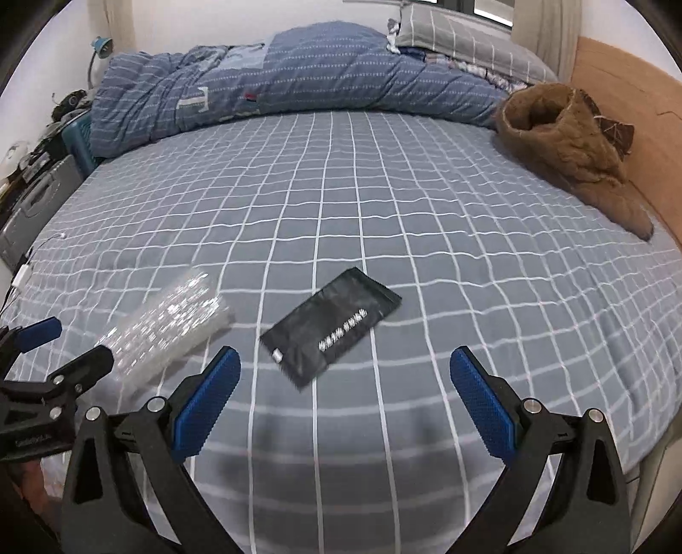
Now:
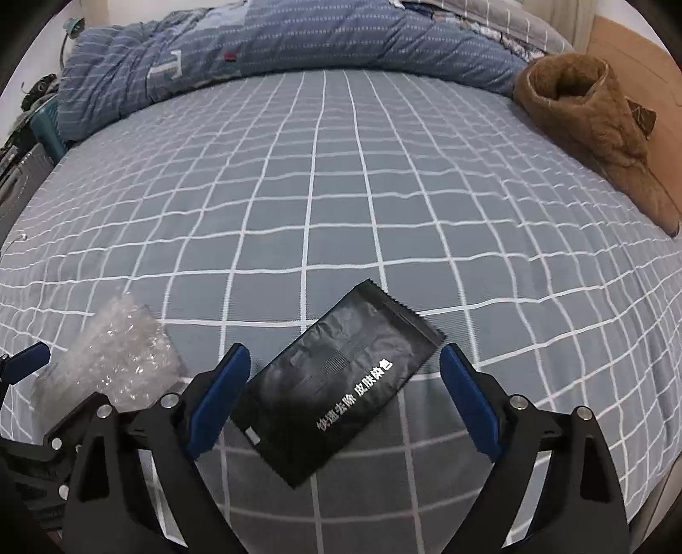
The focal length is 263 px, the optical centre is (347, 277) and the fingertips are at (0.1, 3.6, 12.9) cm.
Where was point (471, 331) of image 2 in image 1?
[421, 298]
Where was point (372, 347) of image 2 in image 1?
[354, 303]
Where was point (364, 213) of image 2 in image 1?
[355, 229]
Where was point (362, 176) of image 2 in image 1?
[356, 204]
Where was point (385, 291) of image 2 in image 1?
[365, 274]
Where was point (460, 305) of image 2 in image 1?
[414, 282]
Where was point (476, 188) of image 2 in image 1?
[439, 210]
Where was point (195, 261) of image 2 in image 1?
[242, 254]
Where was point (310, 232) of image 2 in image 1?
[319, 240]
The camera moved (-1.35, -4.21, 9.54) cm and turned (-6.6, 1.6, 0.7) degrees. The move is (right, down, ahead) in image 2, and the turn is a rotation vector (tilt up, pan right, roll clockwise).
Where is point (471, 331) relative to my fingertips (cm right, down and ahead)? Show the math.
Same point in image 1: (421, 298)
Lens distortion: too large to triangulate
Estimated depth ≈ 14.5 cm
Right of the camera ≈ 7.5 cm
Down from the camera ≈ 3.3 cm
From the fingertips = (right, down, depth) - fingertips = (7.5, 3.3, 14.5) - (0.1, 3.6, 12.9) = (7.4, -0.3, 1.6) cm
If I closed now, would that point be between the fingertips? no
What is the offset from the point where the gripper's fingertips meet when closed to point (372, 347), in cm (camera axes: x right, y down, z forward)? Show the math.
Same point in image 1: (354, 303)
Lens distortion: small
Without the rotation = (354, 303) rotated by (6.6, -1.6, -0.7) degrees = (347, 273)
Shift in y = 273 - 347 = -74 px
Pixels from centre = 273 - 277 = -4 px
Depth = (focal length · move down - pixels from centre · move ahead) / shift = (263 · (-4.21) - (-4) · 9.54) / (-74) = (-1107.23 - (-38.16)) / (-74) = -1069.07 / (-74) = 14.4 cm
Right of the camera = (x - centre x) · depth / focal length = (372 - 347) · 14.4 / 263 = 1.4 cm
Down from the camera = (y - centre y) · depth / focal length = (347 - 277) · 14.4 / 263 = 3.8 cm
From the fingertips = (right, down, depth) - fingertips = (1.4, 3.8, 14.4) - (0.1, 3.6, 12.9) = (1.3, 0.2, 1.5) cm
If I closed now, would that point be between the fingertips? maybe
